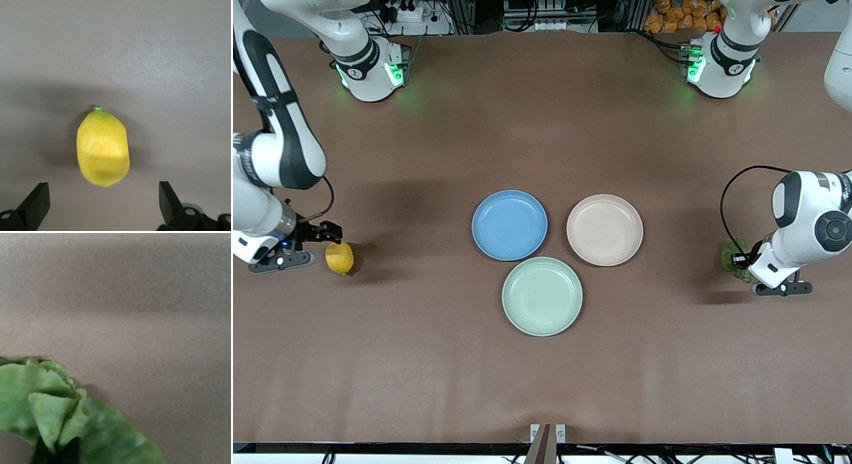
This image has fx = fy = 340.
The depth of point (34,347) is 14.6 cm.
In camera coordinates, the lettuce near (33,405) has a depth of 13.9 cm.
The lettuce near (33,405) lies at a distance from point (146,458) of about 5.8 cm.
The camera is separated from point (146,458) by 15.8 cm.
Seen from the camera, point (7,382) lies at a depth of 14.1 cm.
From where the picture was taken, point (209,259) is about 14.3 cm away.
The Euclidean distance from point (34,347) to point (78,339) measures 1.9 cm.
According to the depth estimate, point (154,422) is 16.1 cm from the camera.
